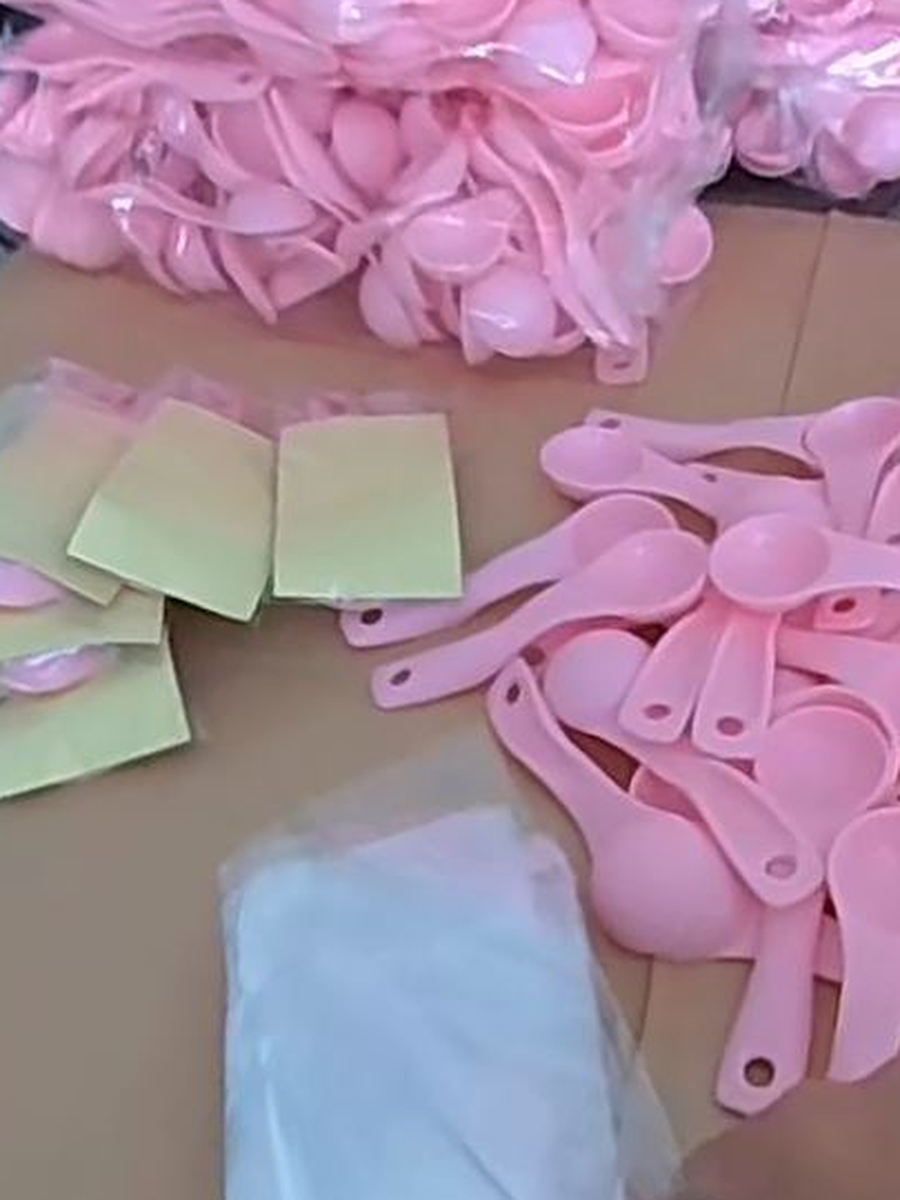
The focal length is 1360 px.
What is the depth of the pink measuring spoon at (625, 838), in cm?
37.8
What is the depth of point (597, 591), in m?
0.42
